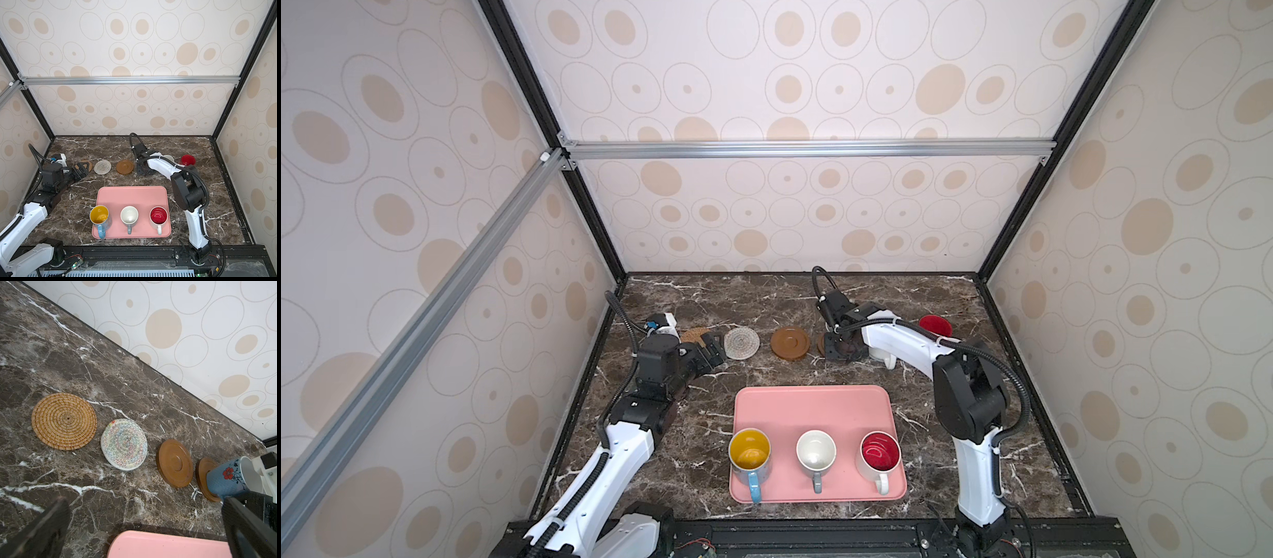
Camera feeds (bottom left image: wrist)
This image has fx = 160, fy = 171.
How far does the TCP still need to travel forward to reach the level of the light blue cup @ (226, 477)? Report lengths in inches. -> 7.8
In gripper-forward terms, how far away is the brown disc @ (175, 462) from the tips? Report lengths in inches. -> 9.2
Sideways adjustment for the brown disc @ (175, 462)? Report lengths in inches. Use signs: + is right. -> +2.9
how much left or right till im lined up with the light blue cup @ (226, 477)
Report lengths in inches. Use signs: + is right. -> +7.3
